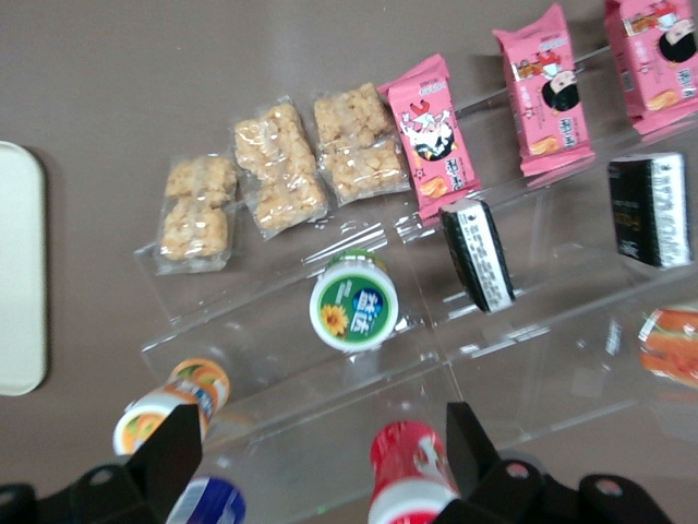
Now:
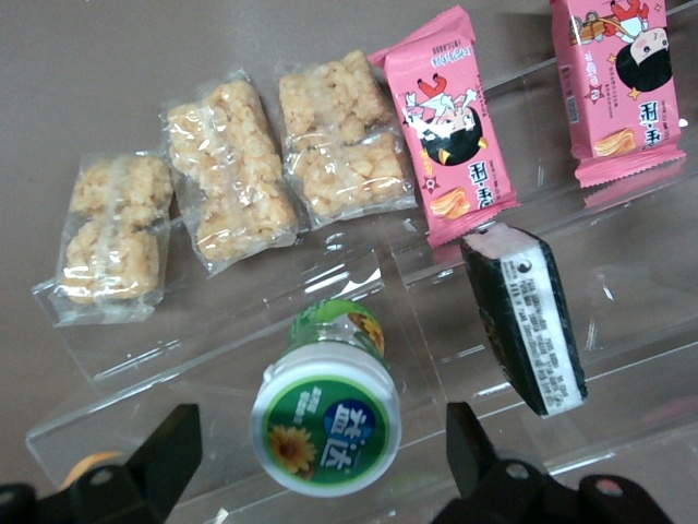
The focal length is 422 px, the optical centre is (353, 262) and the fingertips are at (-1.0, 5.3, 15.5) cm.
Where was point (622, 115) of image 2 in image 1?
[547, 127]
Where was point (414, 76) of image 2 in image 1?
[408, 102]
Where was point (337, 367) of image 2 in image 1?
[360, 270]
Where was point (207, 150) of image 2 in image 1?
[264, 152]
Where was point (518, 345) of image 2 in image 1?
[470, 266]
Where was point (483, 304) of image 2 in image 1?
[451, 246]
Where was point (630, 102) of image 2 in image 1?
[553, 118]
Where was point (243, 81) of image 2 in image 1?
[289, 103]
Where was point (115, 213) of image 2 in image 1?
[198, 196]
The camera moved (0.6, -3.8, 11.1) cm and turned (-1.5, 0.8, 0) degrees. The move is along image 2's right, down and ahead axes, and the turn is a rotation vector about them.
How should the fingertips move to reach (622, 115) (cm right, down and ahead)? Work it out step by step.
Same point in image 1: (547, 127)
Lens distortion: small
Without the rotation = (547, 127) rotated by (1.5, -0.8, 0) degrees = (542, 116)
Disparity in x = 542 − 622 = -80 px
Pixels from centre = 542 − 353 = 189 px
Depth = (focal length × move right − pixels from centre × move ahead) / disparity = (422 × 0.6 − 189 × 11.1) / (-80) = (253.2 − 2097.9) / (-80) = -1844.7 / (-80) = 23.1 cm
Right of the camera ≈ 14.9 cm
Down from the camera ≈ -8.2 cm
Offset = (right, down, depth) − fingertips = (14.9, -8.2, 23.1) − (-1.0, 5.3, 15.5) = (15.9, -13.5, 7.6) cm
Would closing now pinch that exact spot? no
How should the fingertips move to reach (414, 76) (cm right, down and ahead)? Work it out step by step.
Same point in image 1: (408, 102)
Lens distortion: small
Without the rotation = (408, 102) rotated by (1.5, -0.8, 0) degrees = (403, 90)
Disparity in y = 90 − 76 = 14 px
Pixels from centre = 90 − 262 = -172 px
Depth = (focal length × move down − pixels from centre × move ahead) / disparity = (422 × (-3.8) − (-172) × 11.1) / 14 = (-1603.6 − (-1909.2)) / 14 = 305.6 / 14 = 21.8 cm
Right of the camera = (x − centre x) × depth / focal length = (414 − 353) × 21.8 / 422 = 3.2 cm
Down from the camera = (y − centre y) × depth / focal length = (76 − 262) × 21.8 / 422 = -9.6 cm
Offset = (right, down, depth) − fingertips = (3.2, -9.6, 21.8) − (-1.0, 5.3, 15.5) = (4.2, -14.9, 6.3) cm
Would closing now pinch that exact spot? no
